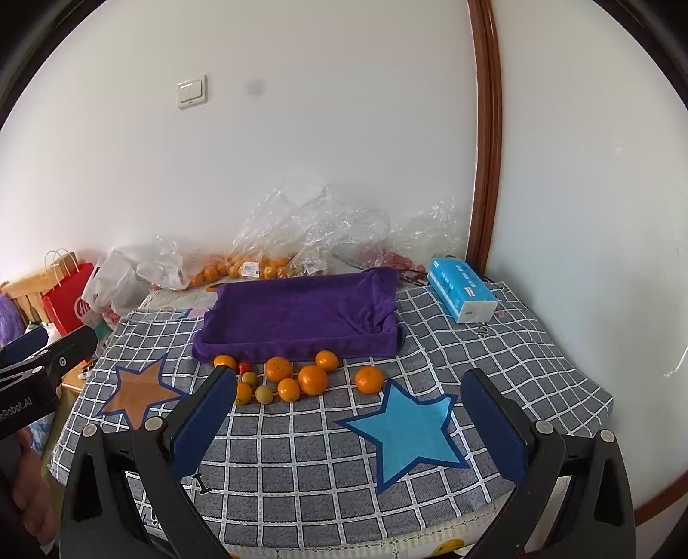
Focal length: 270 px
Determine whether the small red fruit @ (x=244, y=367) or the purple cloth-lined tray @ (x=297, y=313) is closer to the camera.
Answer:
That would be the small red fruit.
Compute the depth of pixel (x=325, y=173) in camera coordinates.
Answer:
Pixel (x=325, y=173) sits about 619 mm away.
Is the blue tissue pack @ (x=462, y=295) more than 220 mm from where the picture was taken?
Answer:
yes
